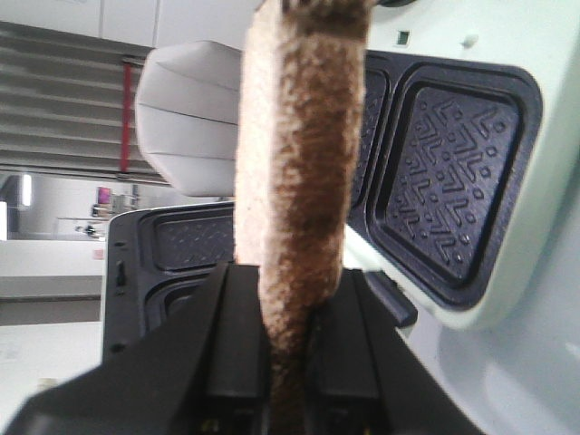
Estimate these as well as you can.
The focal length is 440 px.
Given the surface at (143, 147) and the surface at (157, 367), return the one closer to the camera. The surface at (157, 367)
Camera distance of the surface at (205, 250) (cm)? 37cm
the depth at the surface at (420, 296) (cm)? 28cm
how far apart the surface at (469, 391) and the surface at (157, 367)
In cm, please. 31cm
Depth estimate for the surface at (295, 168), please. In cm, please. 8cm
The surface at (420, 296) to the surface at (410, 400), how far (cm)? 23cm
